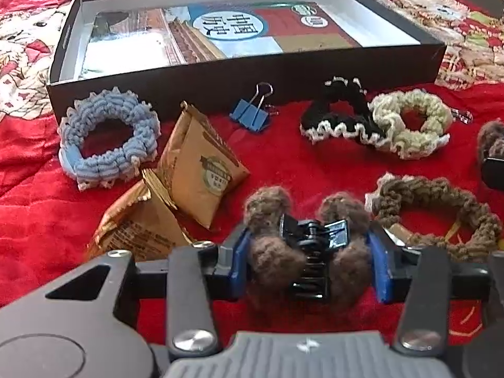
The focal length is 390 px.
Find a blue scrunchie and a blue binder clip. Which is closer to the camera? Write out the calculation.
Blue scrunchie: pixel (117, 163), depth ≈ 19.6 cm
Blue binder clip: pixel (250, 116), depth ≈ 26.1 cm
Depths: 19.6 < 26.1
Closer to the camera: blue scrunchie
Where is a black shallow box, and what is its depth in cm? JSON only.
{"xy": [213, 86], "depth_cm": 25.3}
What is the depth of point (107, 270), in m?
0.083
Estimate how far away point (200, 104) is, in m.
0.256
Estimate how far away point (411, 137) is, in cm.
24.3
